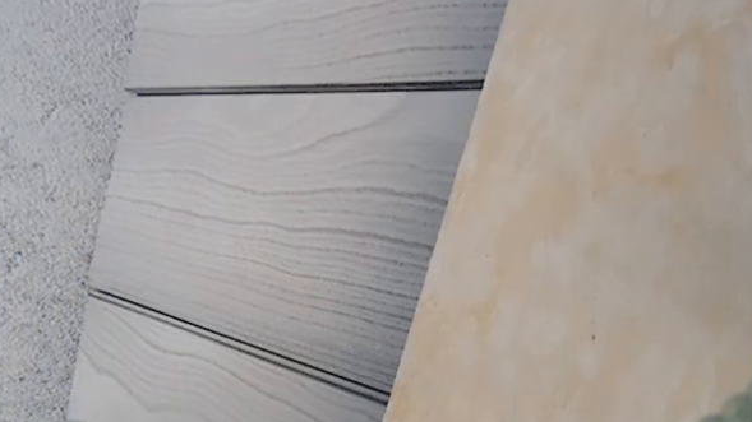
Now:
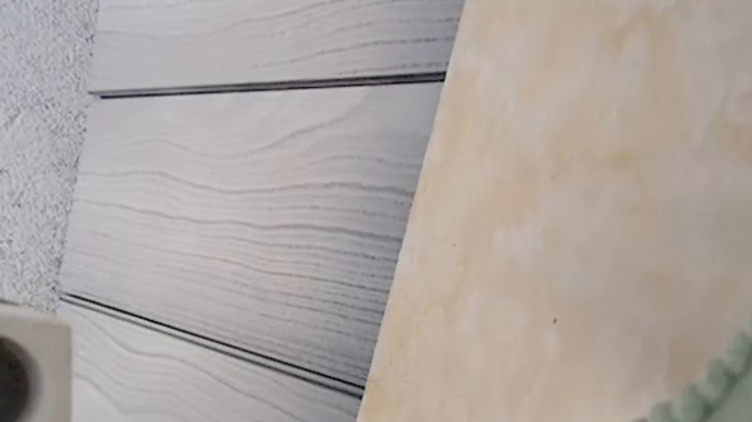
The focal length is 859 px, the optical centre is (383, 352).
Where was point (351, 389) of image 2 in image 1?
[377, 395]
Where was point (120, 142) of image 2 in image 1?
[155, 139]
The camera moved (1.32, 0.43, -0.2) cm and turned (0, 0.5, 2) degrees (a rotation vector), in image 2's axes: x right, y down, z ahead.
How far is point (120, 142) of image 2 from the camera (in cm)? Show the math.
Match in image 1: (155, 139)
Lens distortion: small, but non-square pixels can throw off triangulation
Depth by eye ≈ 58.7 cm
